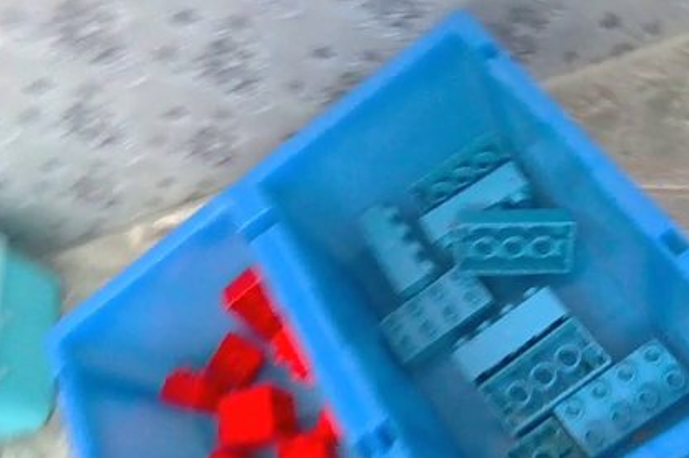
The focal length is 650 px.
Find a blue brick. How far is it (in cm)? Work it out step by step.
Position in the image: (640, 387)
Edges: (570, 436), (676, 362)
Size in pixels = sqrt((676 - 570)**2 + (436 - 362)**2) = 129 px
Actual size ~ 6.4 cm
Depth = focal length * actual size / size in pixels = 650 * 6.4 / 129 = 32.2 cm
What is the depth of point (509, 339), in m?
0.349
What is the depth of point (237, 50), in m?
0.406
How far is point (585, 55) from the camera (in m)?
0.432
